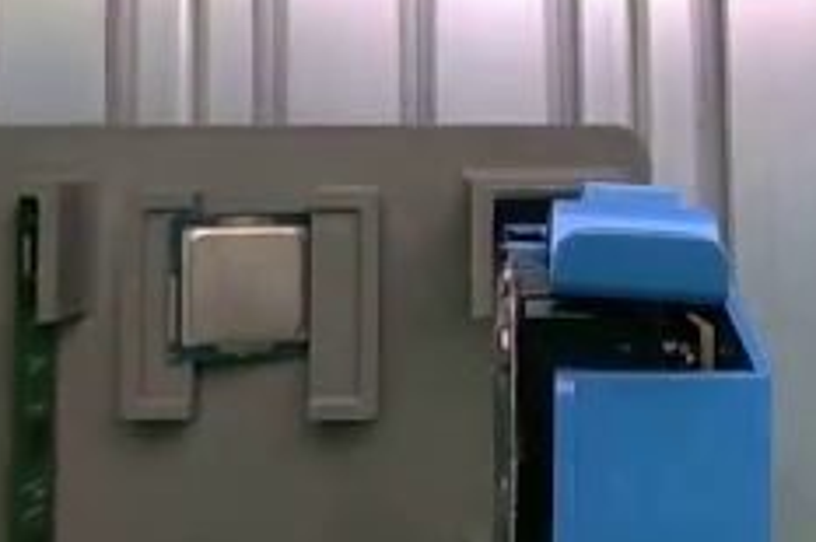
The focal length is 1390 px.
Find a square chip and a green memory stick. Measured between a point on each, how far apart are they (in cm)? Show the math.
Square chip: pixel (243, 277), depth ~ 35.3 cm
Green memory stick: pixel (33, 393), depth ~ 34.1 cm
Gap in the image plane ~ 5.7 cm
Depth gap = 35.3 - 34.1 = 1.2 cm
Straight-line distance = sqrt(gap in the image plane**2 + depth gap**2) = sqrt(5.7**2 + 1.2**2) = 5.8 cm
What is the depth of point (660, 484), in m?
0.12
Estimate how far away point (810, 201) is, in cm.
37.6
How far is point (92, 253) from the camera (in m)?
0.36
